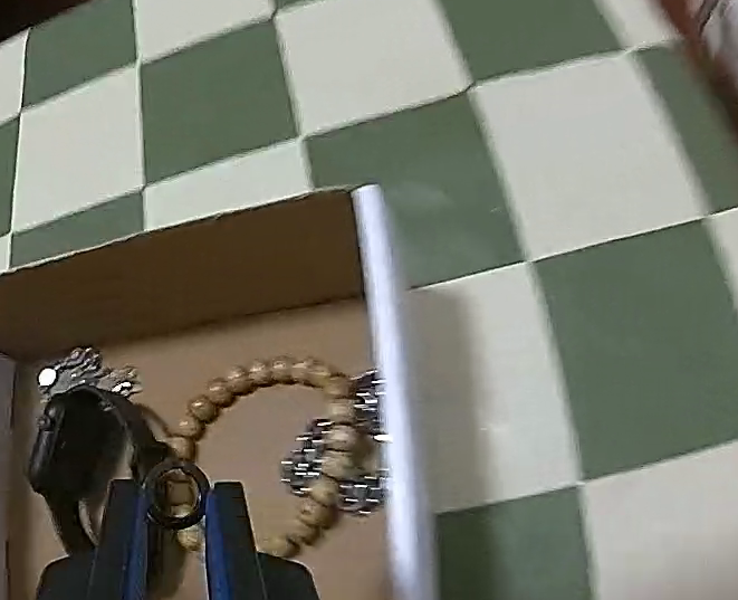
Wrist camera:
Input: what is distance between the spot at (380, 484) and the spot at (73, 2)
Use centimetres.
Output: That's roughly 114.6 cm.
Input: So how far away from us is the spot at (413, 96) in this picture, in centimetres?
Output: The spot at (413, 96) sits about 28.9 cm away.
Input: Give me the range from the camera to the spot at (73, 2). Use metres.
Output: 1.066 m, roughly.
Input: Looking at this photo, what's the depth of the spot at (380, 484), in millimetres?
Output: 231 mm or so.
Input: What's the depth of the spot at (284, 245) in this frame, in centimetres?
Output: Close to 21.9 cm.
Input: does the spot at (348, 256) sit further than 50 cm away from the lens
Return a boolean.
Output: False
